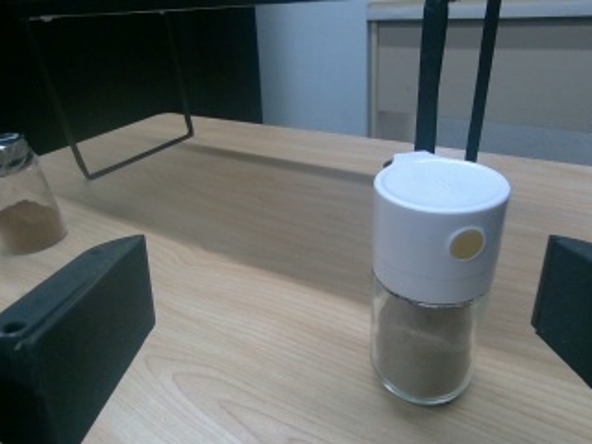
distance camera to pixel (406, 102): 1.86 meters.
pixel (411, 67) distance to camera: 1.76 meters.
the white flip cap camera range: 0.22 meters.
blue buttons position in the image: No blue buttons in view.
